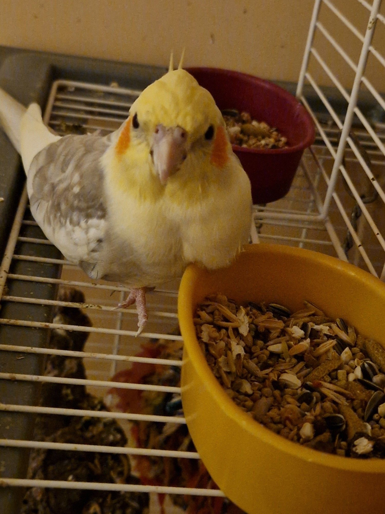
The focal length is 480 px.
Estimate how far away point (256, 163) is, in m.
0.262
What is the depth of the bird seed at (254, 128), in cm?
26.7
